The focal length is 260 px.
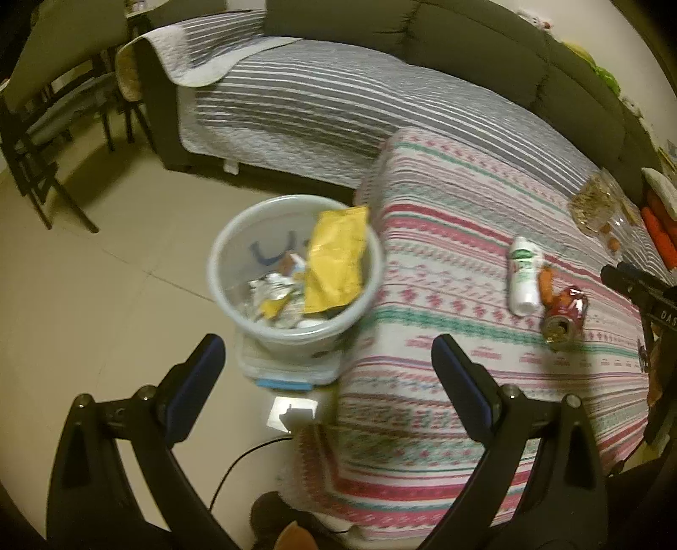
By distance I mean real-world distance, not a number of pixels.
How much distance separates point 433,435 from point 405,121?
520 millimetres

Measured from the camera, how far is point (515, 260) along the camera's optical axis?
0.26 meters

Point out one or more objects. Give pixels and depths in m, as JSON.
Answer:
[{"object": "sofa", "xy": [321, 105], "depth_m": 0.472}, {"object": "bin", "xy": [292, 270], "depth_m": 0.357}]

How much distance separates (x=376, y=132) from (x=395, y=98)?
8.7cm

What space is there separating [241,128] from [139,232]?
42.9 centimetres

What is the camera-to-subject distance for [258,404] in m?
0.45

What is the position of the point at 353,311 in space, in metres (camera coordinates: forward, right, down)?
(0.234, 0.023, 0.041)

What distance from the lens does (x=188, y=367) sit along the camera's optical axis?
8.0cm

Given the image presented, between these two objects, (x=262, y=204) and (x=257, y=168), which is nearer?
(x=262, y=204)

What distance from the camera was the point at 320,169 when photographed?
0.61 meters

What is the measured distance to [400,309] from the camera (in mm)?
235

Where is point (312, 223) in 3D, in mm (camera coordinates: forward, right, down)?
(348, -21, -58)

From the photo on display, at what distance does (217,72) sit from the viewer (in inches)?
17.85

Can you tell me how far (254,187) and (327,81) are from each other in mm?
410

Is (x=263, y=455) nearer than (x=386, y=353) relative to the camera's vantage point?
No

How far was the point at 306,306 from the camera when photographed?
0.896ft

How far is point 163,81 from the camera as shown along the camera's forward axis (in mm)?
465

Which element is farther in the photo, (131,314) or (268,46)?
(268,46)
